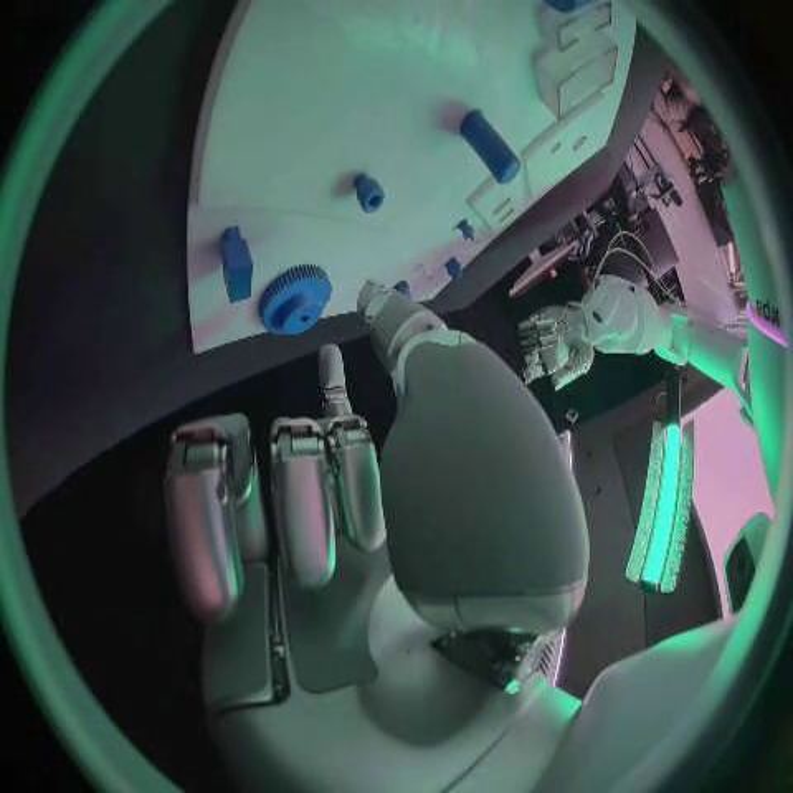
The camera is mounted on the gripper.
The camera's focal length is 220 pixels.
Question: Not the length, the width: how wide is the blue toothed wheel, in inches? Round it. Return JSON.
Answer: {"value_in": 2}

